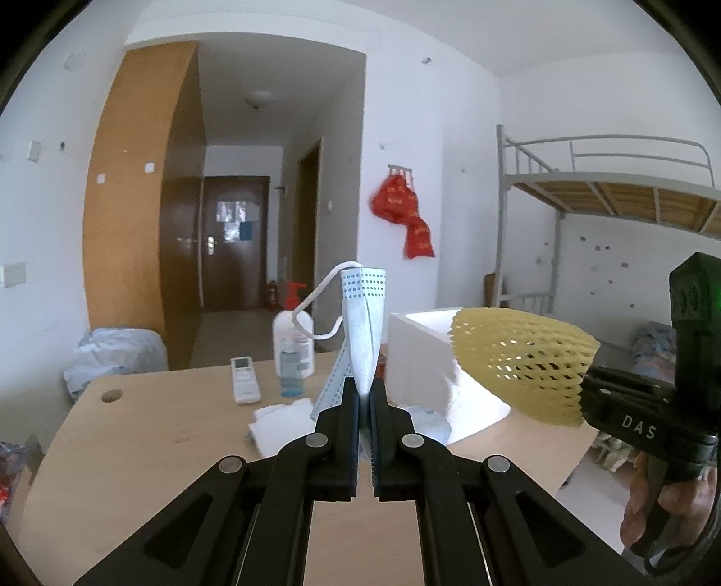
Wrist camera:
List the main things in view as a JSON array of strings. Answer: ["table", "face mask", "remote control", "pump bottle", "small clear bottle", "white box", "red bags", "bunk bed", "wooden cabinet", "door", "grippers", "hand"]
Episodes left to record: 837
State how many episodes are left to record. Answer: There are 837 episodes left to record.
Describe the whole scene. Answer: A gripper holds a face mask by its middle above a light wooden table in a white-walled room. Bottles, a white remote and an open white box sit on the table, and a second gripper with a yellow piece stands at the right. Behind are a hallway leading to a dark door, a tall wooden cabinet and a metal bunk bed.
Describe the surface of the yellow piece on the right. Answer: It is dotted with rows of small holes.
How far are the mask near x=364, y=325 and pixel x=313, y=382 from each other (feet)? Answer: about 1.5 ft
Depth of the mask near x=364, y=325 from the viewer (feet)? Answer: about 0.3 ft
